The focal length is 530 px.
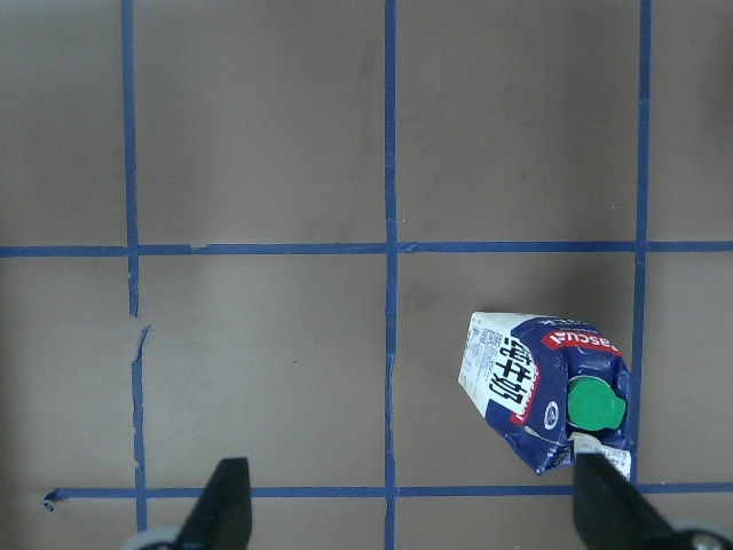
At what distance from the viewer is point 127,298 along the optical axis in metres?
0.50

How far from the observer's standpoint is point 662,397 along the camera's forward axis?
0.51 metres

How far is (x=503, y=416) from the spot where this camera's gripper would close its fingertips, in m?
0.24

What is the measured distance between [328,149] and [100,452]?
0.37 metres

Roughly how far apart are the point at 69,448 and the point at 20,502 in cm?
7.6

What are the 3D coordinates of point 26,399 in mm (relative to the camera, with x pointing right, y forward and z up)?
(-336, 511, -124)

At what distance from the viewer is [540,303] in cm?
50.7

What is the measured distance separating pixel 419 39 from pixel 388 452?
1.286 feet

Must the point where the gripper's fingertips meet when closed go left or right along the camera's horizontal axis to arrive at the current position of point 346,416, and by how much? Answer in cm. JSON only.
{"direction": "left", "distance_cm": 3.7}

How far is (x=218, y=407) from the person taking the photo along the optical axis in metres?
0.51

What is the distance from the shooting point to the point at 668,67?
491mm

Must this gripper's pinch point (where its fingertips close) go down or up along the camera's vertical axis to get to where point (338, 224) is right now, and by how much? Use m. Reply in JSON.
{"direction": "up", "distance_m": 0.105}

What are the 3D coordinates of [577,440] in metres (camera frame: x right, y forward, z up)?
(0.125, 0.323, -0.103)

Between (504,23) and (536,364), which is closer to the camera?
(536,364)

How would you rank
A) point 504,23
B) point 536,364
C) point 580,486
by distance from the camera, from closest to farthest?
1. point 580,486
2. point 536,364
3. point 504,23

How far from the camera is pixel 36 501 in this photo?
1.700 feet

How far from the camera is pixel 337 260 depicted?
19.78 inches

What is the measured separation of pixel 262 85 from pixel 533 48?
0.828 feet

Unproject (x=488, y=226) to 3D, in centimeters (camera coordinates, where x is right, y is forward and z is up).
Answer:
(10.9, 50.1, 4.3)

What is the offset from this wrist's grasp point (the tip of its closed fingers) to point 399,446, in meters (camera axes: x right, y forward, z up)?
(0.014, 0.356, -0.110)

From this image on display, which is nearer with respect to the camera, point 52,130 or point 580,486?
point 580,486

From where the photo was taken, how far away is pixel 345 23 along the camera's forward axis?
0.49 m

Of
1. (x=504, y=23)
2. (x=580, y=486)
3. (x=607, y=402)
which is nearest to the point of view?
(x=580, y=486)

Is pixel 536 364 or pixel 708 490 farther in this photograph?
pixel 708 490

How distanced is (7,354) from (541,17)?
0.60 m

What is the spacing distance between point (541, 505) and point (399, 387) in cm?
18.4

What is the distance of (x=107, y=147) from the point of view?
0.49 metres
